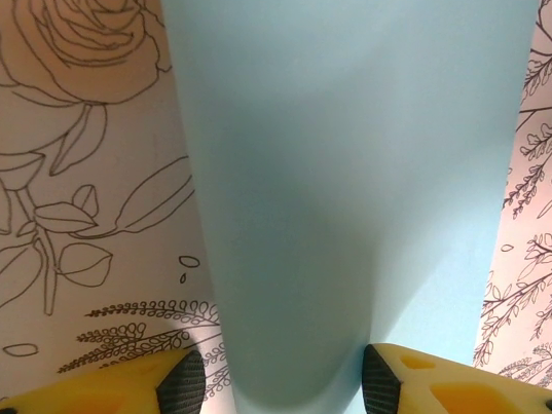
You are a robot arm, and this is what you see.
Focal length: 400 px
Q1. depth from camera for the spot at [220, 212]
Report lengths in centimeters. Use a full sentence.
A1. The z-distance from the camera to the spot at [220, 212] is 7.9 centimeters.

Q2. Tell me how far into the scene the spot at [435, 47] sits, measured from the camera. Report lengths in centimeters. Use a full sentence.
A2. Along the camera's viewing axis, the spot at [435, 47] is 8.4 centimeters out.

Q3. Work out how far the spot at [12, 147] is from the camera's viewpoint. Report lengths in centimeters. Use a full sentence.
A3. From the viewpoint of this photo, the spot at [12, 147] is 6.1 centimeters away.

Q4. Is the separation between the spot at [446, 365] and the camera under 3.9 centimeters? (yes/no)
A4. No.

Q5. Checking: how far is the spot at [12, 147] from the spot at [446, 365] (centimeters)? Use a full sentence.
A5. The spot at [446, 365] lies at a distance from the spot at [12, 147] of about 8.5 centimeters.

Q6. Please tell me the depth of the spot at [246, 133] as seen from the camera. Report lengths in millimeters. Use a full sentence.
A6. In this image, the depth of the spot at [246, 133] is roughly 74 millimeters.

